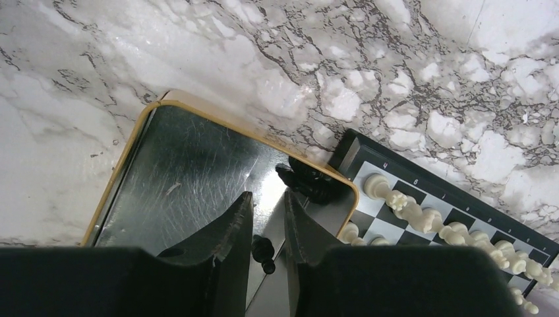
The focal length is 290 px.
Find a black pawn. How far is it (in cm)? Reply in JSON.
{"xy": [262, 247], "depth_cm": 19.6}
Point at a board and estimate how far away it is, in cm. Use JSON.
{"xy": [362, 158], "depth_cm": 18.6}
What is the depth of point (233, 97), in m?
0.168
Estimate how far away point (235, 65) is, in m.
0.163
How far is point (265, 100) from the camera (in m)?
0.174
